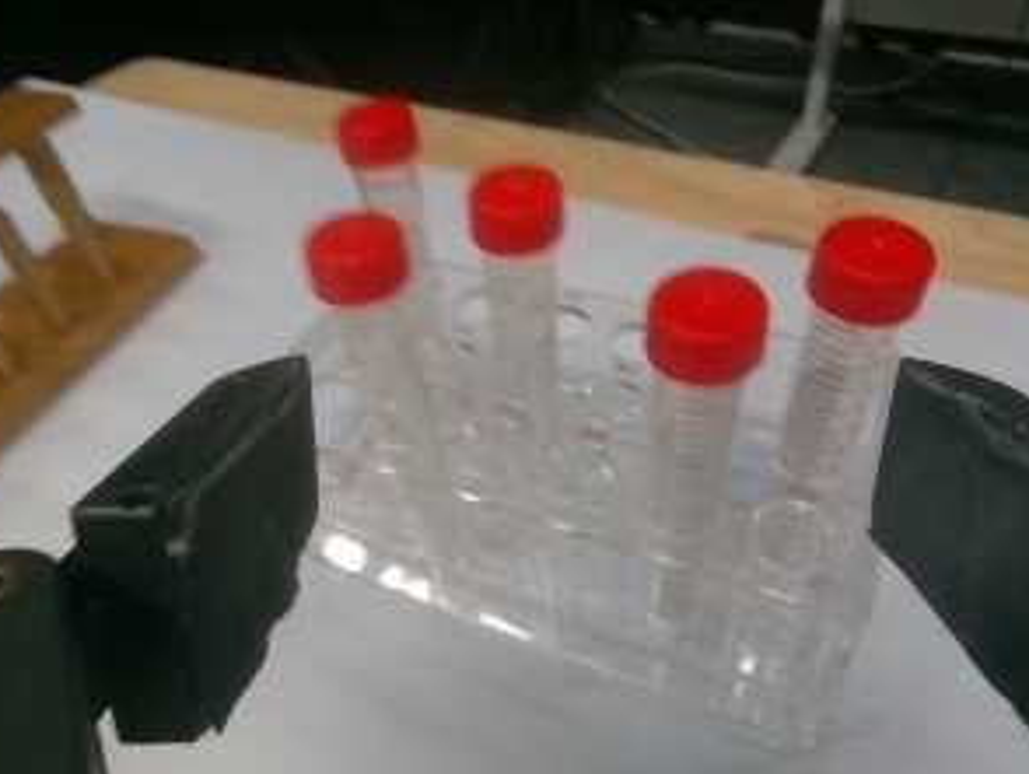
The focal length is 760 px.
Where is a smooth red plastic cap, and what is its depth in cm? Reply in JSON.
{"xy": [355, 246], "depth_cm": 15.0}
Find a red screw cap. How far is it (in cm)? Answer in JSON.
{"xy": [376, 124], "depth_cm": 19.1}
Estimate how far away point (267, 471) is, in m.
0.080
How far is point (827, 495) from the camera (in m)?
0.168
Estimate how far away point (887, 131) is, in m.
1.634
